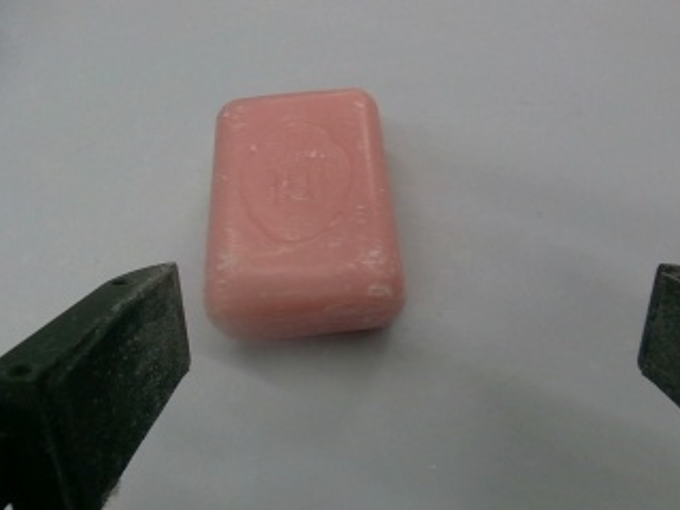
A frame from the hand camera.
**Question:** The bar at (300, 213) from pixel (177, 443), distance, in inches? No need to be exact. Write "none" for anything that's not in the picture.
**Answer:** 3 inches

